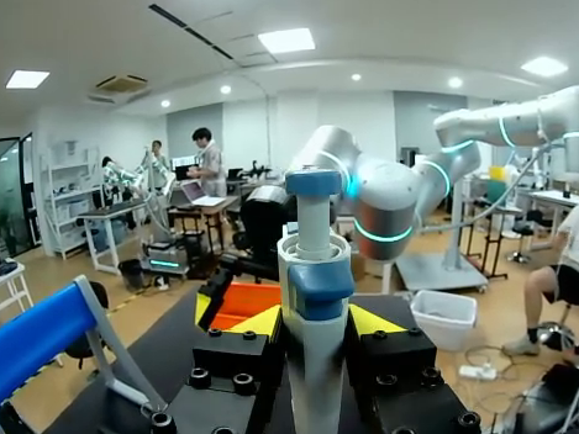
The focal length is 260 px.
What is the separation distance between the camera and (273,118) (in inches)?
210.73

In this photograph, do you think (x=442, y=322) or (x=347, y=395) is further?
(x=442, y=322)

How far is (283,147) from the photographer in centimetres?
515.9

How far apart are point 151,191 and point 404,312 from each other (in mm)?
2924

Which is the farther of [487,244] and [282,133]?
[282,133]

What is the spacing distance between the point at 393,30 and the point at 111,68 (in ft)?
11.698

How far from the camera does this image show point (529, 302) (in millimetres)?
987

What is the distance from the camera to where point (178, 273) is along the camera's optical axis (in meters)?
2.527

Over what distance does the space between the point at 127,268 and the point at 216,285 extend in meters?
2.577

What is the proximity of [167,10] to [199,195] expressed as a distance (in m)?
1.994

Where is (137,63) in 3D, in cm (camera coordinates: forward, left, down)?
(259.6, 206.4, -198.5)

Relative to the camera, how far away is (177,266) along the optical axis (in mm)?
2553

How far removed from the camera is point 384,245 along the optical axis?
1.331 feet

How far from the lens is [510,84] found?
2860 millimetres

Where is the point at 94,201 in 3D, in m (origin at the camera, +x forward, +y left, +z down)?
(4.079, 3.830, -0.262)

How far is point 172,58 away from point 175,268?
2635 mm

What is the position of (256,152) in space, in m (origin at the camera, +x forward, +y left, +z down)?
(5.511, 0.730, -1.389)

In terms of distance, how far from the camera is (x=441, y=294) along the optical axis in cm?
147.7

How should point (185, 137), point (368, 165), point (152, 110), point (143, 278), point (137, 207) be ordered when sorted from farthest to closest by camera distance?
point (185, 137)
point (152, 110)
point (137, 207)
point (143, 278)
point (368, 165)

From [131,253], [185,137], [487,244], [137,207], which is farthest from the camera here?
[185,137]

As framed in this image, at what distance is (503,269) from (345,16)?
3192 mm

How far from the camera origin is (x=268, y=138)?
542.4cm

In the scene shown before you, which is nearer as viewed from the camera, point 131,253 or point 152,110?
point 131,253
